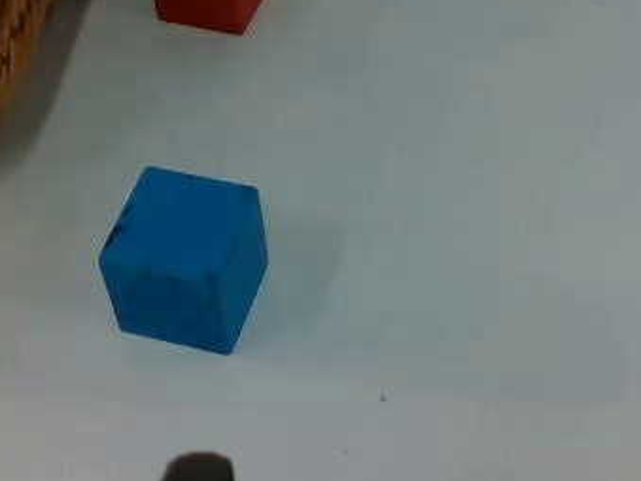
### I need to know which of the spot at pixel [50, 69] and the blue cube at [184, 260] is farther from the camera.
spot at pixel [50, 69]

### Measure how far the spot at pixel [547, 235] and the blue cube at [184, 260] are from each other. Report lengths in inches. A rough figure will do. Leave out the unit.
6

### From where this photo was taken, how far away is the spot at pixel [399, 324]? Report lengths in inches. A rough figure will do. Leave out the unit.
18

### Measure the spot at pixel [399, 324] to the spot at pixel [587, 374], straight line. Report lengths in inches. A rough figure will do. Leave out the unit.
3

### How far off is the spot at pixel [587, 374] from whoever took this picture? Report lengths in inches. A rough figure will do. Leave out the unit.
18

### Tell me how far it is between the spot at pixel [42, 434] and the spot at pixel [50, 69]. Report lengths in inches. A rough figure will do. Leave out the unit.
8

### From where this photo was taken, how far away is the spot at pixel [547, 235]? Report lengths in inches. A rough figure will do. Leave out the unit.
19

